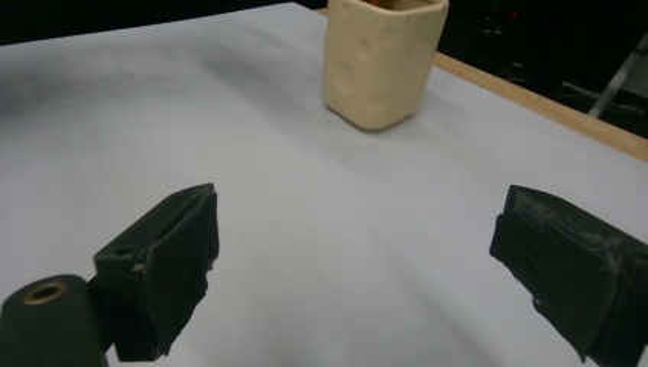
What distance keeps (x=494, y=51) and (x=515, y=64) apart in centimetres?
20.4

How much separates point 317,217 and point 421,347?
106mm

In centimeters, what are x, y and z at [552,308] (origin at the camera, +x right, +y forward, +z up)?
(5.1, 7.3, -2.8)

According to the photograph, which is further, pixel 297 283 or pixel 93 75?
pixel 93 75

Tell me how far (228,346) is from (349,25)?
24.5 cm

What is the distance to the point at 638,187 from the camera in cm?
28.6

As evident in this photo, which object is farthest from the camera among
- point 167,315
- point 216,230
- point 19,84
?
point 19,84

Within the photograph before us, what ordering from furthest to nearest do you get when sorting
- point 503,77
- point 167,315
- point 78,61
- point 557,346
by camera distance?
point 503,77, point 78,61, point 557,346, point 167,315

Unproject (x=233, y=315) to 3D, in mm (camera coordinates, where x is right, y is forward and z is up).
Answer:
(-50, 184, -74)

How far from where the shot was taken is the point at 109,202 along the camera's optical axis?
0.239 m

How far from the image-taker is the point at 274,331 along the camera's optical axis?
0.179 metres

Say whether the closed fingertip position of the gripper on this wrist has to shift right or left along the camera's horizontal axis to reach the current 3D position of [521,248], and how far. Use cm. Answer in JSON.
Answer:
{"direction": "right", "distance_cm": 4.0}

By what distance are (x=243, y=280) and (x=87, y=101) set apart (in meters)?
0.272

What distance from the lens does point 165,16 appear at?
1.835 feet

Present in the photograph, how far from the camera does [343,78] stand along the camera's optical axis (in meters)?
0.304

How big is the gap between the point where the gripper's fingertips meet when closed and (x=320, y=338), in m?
0.101

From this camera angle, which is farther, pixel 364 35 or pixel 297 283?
pixel 364 35

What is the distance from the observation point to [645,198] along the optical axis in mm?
277

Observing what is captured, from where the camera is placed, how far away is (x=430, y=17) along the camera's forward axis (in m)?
0.264

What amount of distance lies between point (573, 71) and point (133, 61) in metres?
1.703

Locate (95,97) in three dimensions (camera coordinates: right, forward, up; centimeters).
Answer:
(-23.6, 34.1, 8.9)

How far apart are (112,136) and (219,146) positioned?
0.316 ft

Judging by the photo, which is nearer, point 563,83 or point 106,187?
point 106,187

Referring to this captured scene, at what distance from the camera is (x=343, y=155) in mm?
294

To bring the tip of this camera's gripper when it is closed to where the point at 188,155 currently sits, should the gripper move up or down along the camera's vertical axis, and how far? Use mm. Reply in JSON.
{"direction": "up", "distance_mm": 30}

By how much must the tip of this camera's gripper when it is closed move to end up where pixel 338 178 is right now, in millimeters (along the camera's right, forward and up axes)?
(3, 160, 11)

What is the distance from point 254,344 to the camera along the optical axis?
173mm
